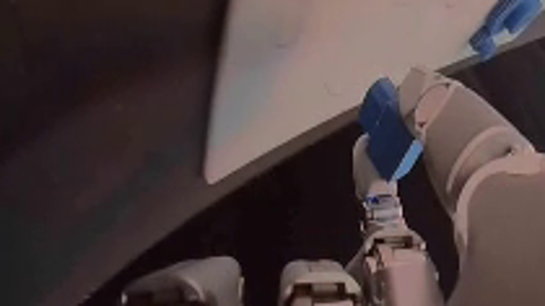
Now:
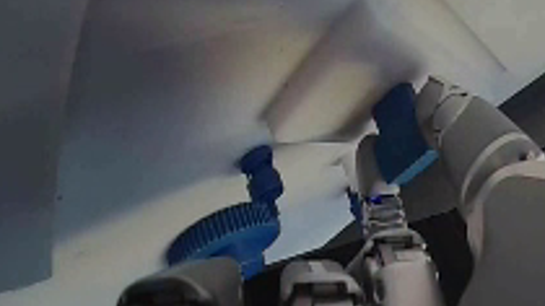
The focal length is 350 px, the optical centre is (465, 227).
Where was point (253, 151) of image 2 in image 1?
out of view
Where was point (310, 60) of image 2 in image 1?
out of view
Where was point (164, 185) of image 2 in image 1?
out of view
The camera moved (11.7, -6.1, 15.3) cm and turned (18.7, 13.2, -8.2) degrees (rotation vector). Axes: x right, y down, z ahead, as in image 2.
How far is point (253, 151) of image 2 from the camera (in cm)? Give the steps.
Match in image 1: out of view, so can't triangulate
Estimated depth: about 11.8 cm
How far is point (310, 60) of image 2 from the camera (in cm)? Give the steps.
Match in image 1: out of view, so can't triangulate
Estimated depth: about 9.5 cm
